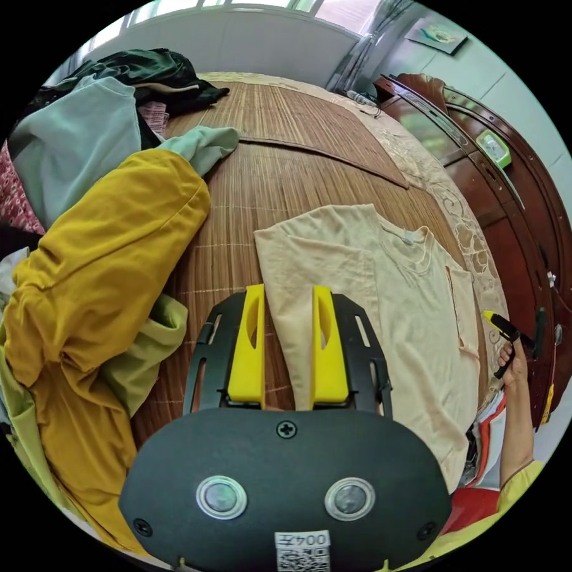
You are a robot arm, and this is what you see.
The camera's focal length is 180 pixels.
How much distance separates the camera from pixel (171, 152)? That's 0.178 metres.
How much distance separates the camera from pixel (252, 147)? That's 0.339 metres.
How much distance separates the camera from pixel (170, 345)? That's 0.166 metres.
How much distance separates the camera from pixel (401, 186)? That's 0.511 metres.
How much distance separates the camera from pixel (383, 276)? That's 0.320 metres.
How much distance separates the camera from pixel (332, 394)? That's 0.061 metres.
